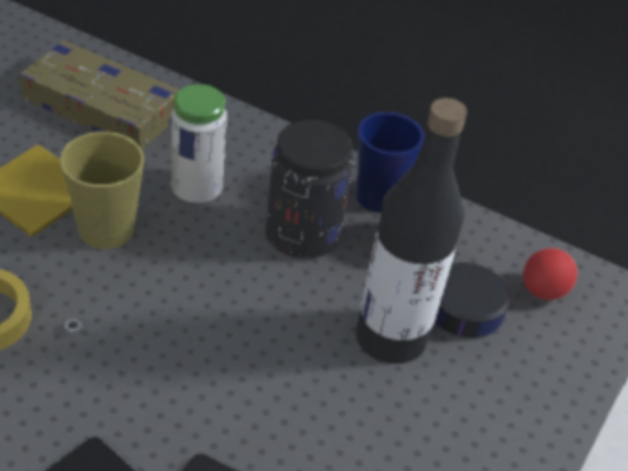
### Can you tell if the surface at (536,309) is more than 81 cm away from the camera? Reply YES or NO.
YES

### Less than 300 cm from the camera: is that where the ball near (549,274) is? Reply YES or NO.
YES

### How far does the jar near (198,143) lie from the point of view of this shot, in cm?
117.7

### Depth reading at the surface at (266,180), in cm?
128.9

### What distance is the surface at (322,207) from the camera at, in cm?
114.1

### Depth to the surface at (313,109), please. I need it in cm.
169.6

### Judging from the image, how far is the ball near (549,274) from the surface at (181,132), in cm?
42.5

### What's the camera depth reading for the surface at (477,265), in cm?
117.3

